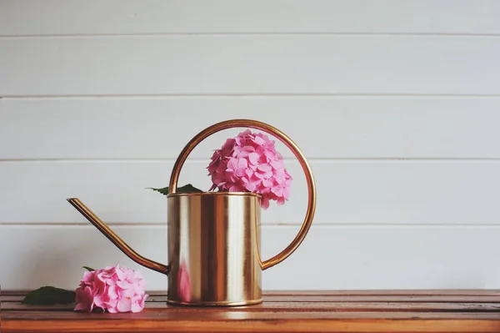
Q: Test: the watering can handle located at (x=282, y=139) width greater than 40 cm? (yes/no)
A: no
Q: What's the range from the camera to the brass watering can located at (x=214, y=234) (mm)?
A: Its depth is about 1131 mm.
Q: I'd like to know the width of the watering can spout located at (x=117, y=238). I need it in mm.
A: Approximately 12 mm.
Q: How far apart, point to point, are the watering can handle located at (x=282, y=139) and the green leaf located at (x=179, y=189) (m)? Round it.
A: It comes to 0.18 m.
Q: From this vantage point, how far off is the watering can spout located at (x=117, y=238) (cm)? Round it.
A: Roughly 117 cm from the viewpoint.
